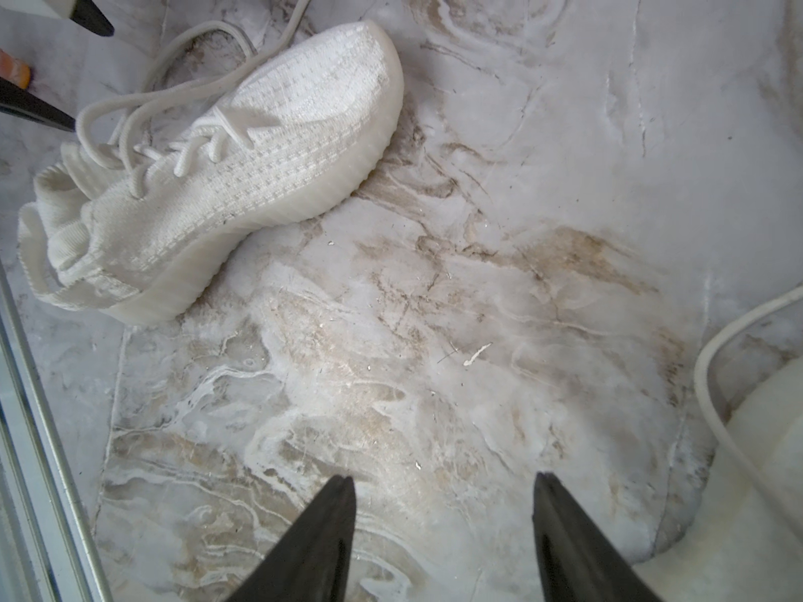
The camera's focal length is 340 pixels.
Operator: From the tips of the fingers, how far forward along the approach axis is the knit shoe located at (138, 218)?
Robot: 10.6 centimeters.
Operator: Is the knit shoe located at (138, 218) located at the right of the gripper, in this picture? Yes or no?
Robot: No.
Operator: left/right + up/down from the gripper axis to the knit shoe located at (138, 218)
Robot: 15.7 centimeters to the left / 4.5 centimeters up.
